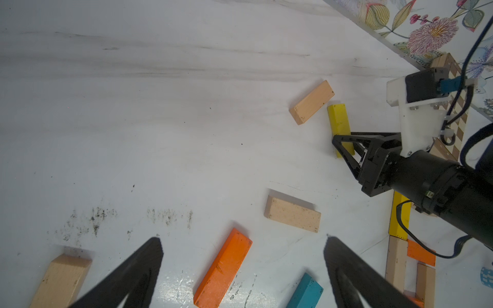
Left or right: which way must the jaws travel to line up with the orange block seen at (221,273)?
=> Left.
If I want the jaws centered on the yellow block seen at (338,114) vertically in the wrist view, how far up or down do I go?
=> Up: 0.3cm.
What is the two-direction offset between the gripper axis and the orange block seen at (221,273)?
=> Left: 2.8cm; down: 13.5cm.
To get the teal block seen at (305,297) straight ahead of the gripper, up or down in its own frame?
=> Down.
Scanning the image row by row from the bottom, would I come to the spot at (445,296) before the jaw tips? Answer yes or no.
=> Yes.
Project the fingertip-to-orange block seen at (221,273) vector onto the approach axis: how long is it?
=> Approximately 6.4cm.
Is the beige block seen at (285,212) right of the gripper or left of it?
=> Right.
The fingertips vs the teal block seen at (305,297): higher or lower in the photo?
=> Higher.
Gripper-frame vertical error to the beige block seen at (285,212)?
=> Down: 9.9cm.
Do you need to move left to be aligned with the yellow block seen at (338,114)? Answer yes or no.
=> No.
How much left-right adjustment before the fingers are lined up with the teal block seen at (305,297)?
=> Right: 8.7cm.
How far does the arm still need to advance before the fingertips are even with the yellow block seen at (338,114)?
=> Approximately 23.3cm.
